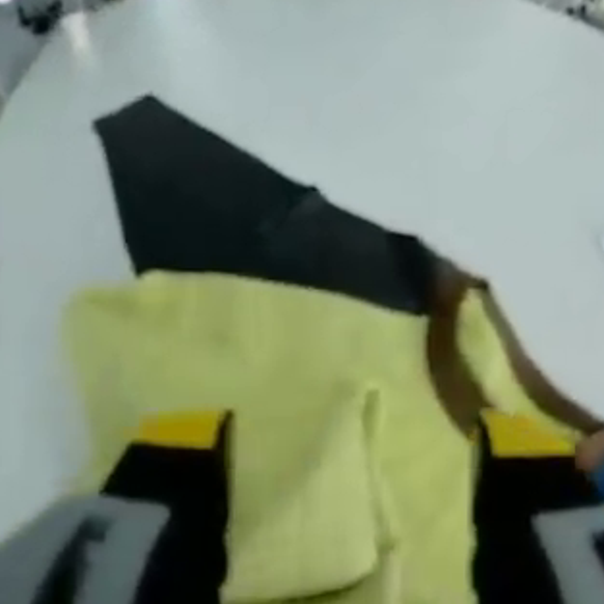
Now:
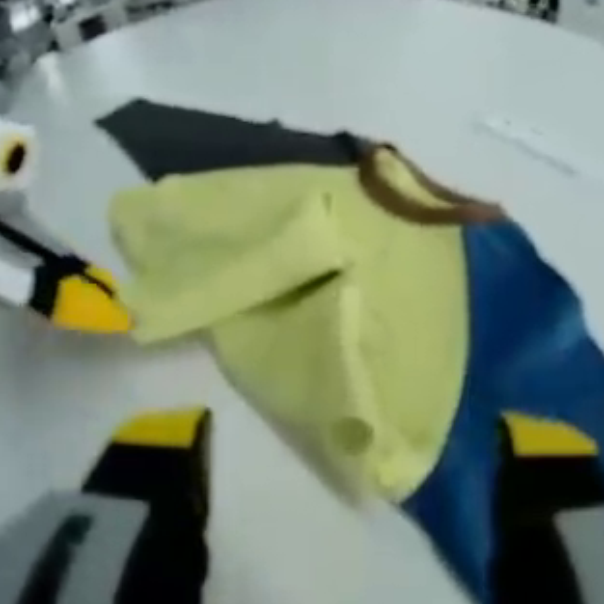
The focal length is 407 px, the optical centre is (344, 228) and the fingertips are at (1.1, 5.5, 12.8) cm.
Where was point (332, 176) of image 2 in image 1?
[386, 339]
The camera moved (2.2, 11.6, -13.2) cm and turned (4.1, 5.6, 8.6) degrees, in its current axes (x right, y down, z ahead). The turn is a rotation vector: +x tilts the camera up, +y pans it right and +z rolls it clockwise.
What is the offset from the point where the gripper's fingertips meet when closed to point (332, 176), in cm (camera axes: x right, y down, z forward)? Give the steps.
In image 1: (386, 339)
Lens distortion: small
Corrected for the turn = (386, 339) rotated by (-4.1, -5.6, -8.6) degrees = (365, 365)
Disparity in y = 365 - 176 = 189 px
Pixels from centre = 365 - 228 = 137 px
Depth = (focal length * move down - pixels from centre * move ahead) / disparity = (407 * 11.6 - 137 * (-13.2)) / 189 = (4721.2 - (-1808.4)) / 189 = 6529.6 / 189 = 34.5 cm
Right of the camera = (x - centre x) * depth / focal length = (332 - 344) * 34.5 / 407 = -1.0 cm
Down from the camera = (y - centre y) * depth / focal length = (176 - 228) * 34.5 / 407 = -4.4 cm
Offset = (right, down, depth) - fingertips = (-1.0, -4.4, 34.5) - (1.1, 5.5, 12.8) = (-2.1, -9.9, 21.7) cm
Is that point where the fingertips would close? no
